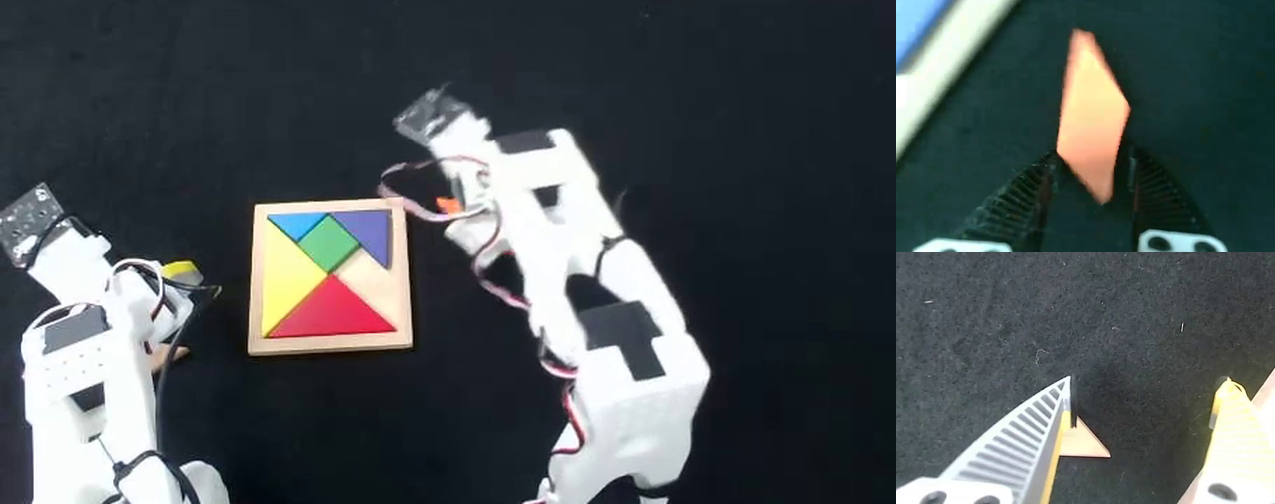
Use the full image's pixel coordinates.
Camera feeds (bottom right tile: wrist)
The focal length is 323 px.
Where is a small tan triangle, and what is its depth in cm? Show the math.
Location: (1083, 444)
Opposite edges: (1084, 456), (1085, 423)
Apparent span = √((1085 - 1084)² + (456 - 423)²) = 33 px
Real span ≈ 1.5 cm
Distance from the camera = focal length · real span / apparent span = 323 · 1.5 / 33 = 14.7 cm
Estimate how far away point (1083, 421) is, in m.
0.15
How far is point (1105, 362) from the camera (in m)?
0.15
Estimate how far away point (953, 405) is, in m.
0.14
